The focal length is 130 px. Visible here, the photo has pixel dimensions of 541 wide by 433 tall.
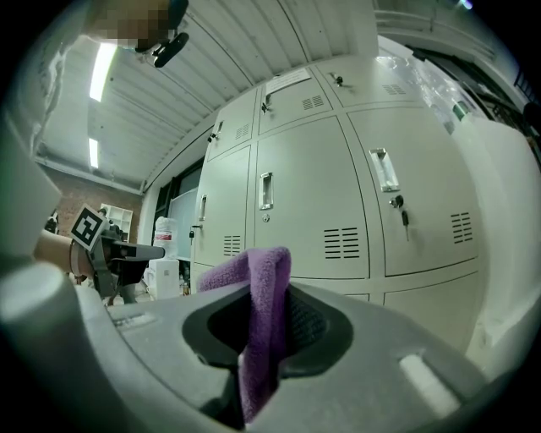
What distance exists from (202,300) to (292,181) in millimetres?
303

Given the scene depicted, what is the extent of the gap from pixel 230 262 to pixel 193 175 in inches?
115.96

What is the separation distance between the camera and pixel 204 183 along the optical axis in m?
0.511

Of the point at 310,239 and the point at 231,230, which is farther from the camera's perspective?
the point at 231,230

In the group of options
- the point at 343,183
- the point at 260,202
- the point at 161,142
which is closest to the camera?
the point at 343,183

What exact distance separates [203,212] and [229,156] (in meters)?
0.245

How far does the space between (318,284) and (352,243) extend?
10.9cm

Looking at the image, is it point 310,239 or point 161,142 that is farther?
point 161,142

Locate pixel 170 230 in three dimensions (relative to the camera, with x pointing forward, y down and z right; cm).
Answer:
(126.4, 16.5, -118.1)

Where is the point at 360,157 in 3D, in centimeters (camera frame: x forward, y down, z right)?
(24.4, -13.5, 20.6)

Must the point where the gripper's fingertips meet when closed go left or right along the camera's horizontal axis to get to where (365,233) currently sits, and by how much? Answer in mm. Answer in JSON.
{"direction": "right", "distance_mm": 191}

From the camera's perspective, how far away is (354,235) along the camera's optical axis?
22.6 centimetres

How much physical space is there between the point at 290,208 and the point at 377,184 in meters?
0.202

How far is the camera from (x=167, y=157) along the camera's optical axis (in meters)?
2.326

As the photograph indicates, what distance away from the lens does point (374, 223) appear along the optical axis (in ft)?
0.693

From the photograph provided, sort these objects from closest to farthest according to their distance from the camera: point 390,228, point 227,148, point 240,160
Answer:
point 390,228 → point 240,160 → point 227,148

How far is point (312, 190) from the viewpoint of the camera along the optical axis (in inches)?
11.24

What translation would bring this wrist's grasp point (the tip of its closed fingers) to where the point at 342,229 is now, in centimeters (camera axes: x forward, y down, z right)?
(13.3, -2.6, 15.2)

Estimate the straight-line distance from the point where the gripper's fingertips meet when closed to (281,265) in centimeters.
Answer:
2.6

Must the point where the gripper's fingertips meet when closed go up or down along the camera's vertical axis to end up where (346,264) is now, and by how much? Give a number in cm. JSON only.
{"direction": "down", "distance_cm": 4.1}

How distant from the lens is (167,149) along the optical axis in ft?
7.040

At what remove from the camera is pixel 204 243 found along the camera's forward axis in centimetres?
43.0

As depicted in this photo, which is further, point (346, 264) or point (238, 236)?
point (238, 236)

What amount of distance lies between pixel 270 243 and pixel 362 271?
207mm

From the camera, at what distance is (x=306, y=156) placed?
310mm

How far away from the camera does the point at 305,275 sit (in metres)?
0.255

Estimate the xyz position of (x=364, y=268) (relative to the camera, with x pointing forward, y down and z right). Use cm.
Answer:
(20.3, 10.0, 17.9)
